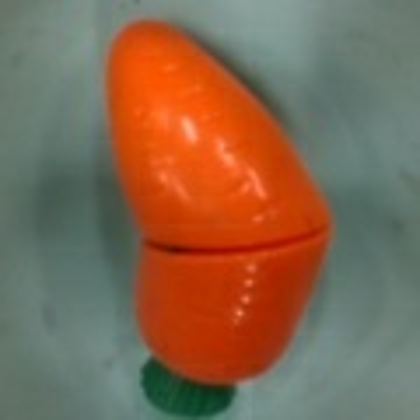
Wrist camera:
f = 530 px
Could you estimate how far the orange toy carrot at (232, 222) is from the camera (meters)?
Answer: Close to 0.089 meters.
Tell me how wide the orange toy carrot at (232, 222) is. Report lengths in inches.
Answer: The orange toy carrot at (232, 222): about 1.3 inches.
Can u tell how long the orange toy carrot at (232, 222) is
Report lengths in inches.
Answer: That's around 2.3 inches.
